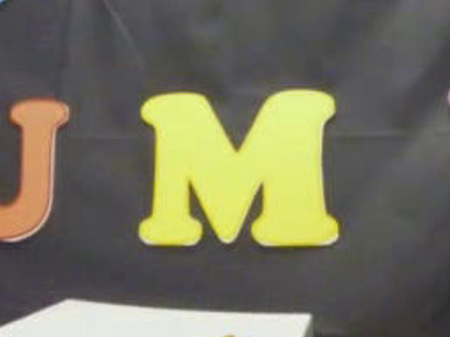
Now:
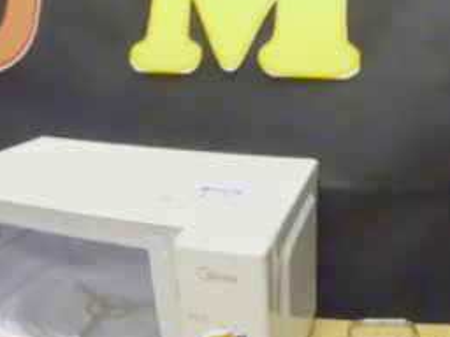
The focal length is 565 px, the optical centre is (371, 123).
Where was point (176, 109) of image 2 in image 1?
[184, 276]
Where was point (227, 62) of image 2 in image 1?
[225, 235]
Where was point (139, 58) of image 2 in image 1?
[147, 233]
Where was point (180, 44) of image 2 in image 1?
[182, 221]
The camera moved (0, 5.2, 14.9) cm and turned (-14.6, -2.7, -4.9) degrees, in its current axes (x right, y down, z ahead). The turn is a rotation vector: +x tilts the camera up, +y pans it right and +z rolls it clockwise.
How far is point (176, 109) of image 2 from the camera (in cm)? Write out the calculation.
In image 1: (184, 276)
Lens distortion: too large to triangulate
Depth ≈ 81.6 cm
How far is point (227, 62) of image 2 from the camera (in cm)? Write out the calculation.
In image 1: (225, 235)
Lens distortion: too large to triangulate
Depth ≈ 80.6 cm
